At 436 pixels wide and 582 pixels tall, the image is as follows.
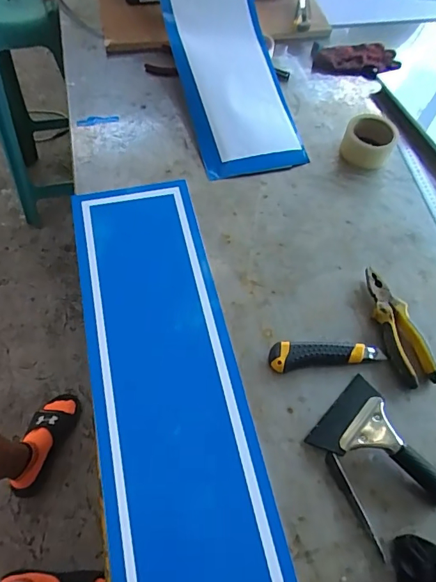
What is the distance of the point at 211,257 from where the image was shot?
2.400ft

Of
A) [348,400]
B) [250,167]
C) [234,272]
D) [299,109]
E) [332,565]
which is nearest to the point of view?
[332,565]

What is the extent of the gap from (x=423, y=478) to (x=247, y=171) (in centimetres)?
56.2

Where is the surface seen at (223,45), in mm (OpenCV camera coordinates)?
(11, -513, 930)

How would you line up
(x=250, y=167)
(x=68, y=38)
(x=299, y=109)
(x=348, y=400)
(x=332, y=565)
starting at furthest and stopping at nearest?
(x=68, y=38)
(x=299, y=109)
(x=250, y=167)
(x=348, y=400)
(x=332, y=565)

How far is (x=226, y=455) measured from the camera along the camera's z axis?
2.583ft

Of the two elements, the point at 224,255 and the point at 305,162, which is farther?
the point at 305,162

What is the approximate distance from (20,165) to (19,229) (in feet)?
0.93

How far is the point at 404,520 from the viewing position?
21.17 inches

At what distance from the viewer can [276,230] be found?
75.1 centimetres

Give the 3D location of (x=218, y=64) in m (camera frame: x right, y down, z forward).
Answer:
(0.002, -0.484, 0.950)

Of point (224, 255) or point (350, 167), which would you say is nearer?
point (224, 255)

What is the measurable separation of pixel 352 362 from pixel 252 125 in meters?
0.52

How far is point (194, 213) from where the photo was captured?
0.76m

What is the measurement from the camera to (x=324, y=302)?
2.257 ft

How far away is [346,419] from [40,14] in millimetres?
1169

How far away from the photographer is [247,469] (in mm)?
585

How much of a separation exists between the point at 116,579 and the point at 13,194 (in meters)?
1.57

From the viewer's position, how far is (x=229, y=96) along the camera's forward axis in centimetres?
95.0

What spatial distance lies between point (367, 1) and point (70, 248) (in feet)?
3.92

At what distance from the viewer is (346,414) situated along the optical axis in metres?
0.59

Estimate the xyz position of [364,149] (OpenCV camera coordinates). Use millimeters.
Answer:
(275, -265, 832)
